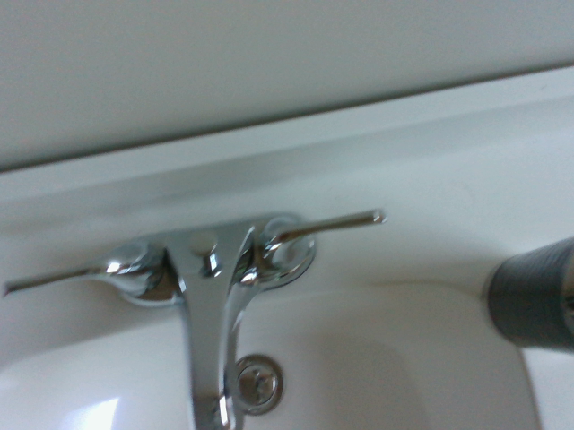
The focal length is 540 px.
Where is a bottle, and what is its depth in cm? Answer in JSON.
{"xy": [535, 294], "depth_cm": 29.2}
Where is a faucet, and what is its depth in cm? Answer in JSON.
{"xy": [211, 287], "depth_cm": 34.3}
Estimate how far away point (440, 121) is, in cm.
34.7
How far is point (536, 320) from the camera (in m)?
0.297
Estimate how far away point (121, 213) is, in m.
0.392
